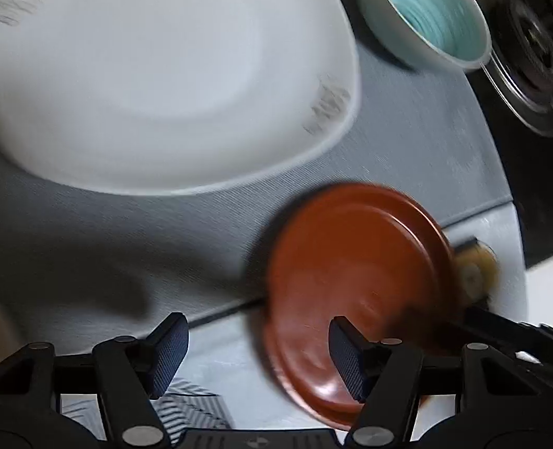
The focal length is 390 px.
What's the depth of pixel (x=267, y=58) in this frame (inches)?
Around 8.6 inches.
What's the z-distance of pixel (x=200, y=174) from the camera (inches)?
Around 7.2 inches.
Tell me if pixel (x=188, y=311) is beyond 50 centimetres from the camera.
No.
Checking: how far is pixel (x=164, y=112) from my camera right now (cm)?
Around 19.4 centimetres.
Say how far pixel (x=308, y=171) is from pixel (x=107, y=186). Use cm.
Around 11.7 centimetres.
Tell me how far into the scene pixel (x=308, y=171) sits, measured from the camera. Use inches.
Around 9.1 inches.
